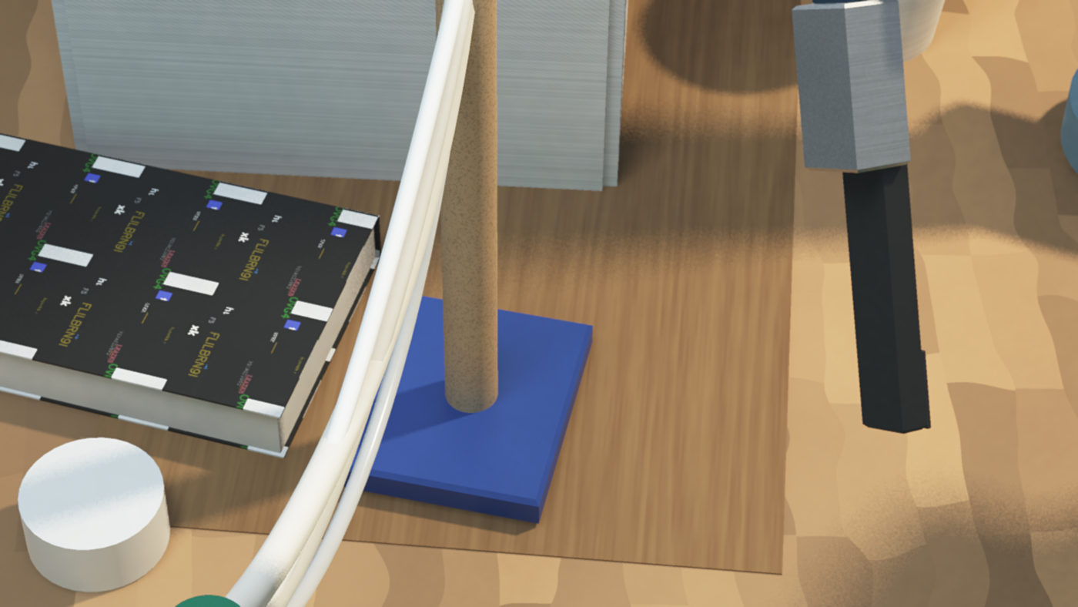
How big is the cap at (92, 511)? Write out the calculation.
Real size ≈ 6.5 cm
Edge pixels: (81, 440), (106, 590)
Size in pixels = √((106 − 81)² + (590 − 440)²) = 152 px
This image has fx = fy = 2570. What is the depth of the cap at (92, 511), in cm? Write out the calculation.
Distance = focal length × real size / size in pixels = 2570 × 6.5 / 152 = 109.9 cm
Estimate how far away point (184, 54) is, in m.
1.172
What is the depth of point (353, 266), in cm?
114.4
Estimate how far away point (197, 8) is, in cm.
115.2
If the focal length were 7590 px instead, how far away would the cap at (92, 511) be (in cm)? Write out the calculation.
Distance = focal length × real size / size in pixels = 7590 × 6.5 / 152 = 324.6 cm
